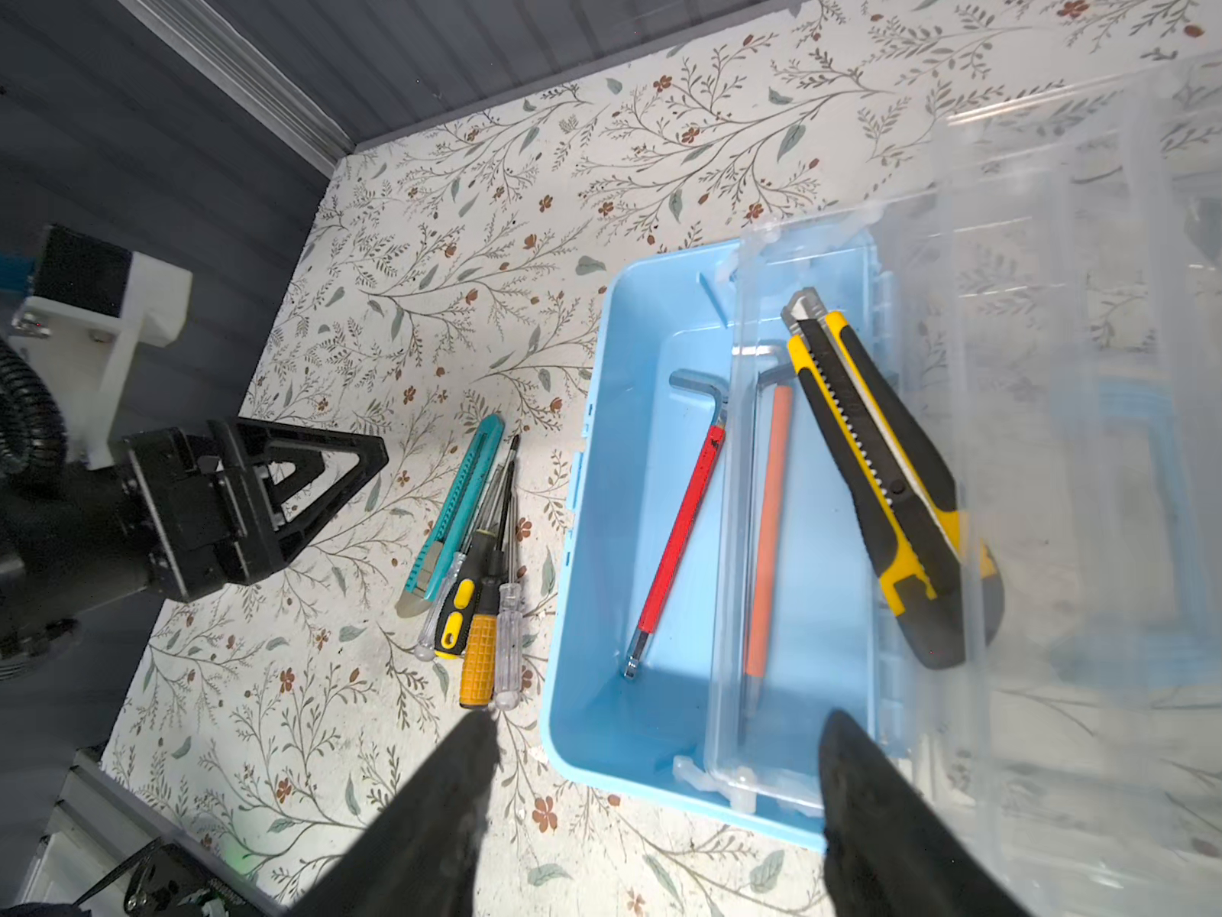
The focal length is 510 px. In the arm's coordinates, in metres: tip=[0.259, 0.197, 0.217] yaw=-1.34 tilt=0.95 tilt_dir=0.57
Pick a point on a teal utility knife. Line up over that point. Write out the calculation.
Teal utility knife: pixel (436, 555)
Spot straight below the gripper: (818, 704)
Error right in the picture ~ -0.267 m
Error up in the picture ~ 0.095 m
Picture right, in the arm's axes = (cos(yaw), sin(yaw)) = (cos(-1.34), sin(-1.34)) = (0.229, -0.973)
Picture up, in the arm's axes = (-sin(yaw), cos(yaw)) = (0.973, 0.229)
Move = error right * picture right + error up * picture up = -0.267 * (0.229, -0.973) + 0.095 * (0.973, 0.229) = (0.031, 0.282) m
New position = tip + move = (0.259, 0.197) + (0.031, 0.282) = (0.290, 0.479) m
Distance to move = sqrt(0.031**2 + 0.282**2) = 0.284 m
Lined up before the move (within 0.02 m)? 0.284 >= 0.02, so no
